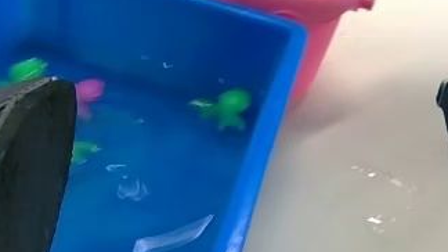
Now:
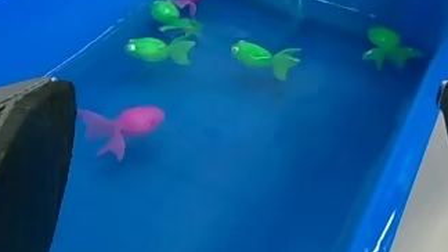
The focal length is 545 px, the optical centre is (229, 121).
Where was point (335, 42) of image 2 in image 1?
[165, 100]
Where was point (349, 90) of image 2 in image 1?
[180, 154]
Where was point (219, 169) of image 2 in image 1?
out of view
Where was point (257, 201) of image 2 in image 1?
out of view
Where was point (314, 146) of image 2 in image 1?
[147, 222]
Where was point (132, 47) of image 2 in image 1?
out of view
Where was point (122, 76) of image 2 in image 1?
out of view
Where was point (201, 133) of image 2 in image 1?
hidden
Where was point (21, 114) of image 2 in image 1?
on the gripper
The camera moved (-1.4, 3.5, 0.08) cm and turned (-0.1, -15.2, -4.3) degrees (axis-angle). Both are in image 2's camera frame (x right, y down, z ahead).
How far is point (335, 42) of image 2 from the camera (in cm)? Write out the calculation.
Same point in image 1: (165, 100)
Lens distortion: small
Without the rotation = (165, 100) rotated by (0.1, 15.2, 4.3) degrees = (312, 100)
Disparity in y = 100 - 42 = 58 px
Pixels from centre = 100 - 121 = -21 px
Depth = (focal length · move down - pixels from centre · move ahead) / disparity = (545 · 3.5 - (-21) · 0.08) / 58 = (1907.5 - (-1.68)) / 58 = 1909.18 / 58 = 32.9 cm
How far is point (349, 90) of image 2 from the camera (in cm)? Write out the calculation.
Same point in image 1: (180, 154)
Lens distortion: small
Without the rotation = (180, 154) rotated by (0.1, 15.2, 4.3) degrees = (323, 155)
Disparity in y = 155 - 90 = 65 px
Pixels from centre = 155 - 121 = 34 px
Depth = (focal length · move down - pixels from centre · move ahead) / disparity = (545 · 3.5 - 34 · 0.08) / 65 = (1907.5 - 2.72) / 65 = 1904.78 / 65 = 29.3 cm
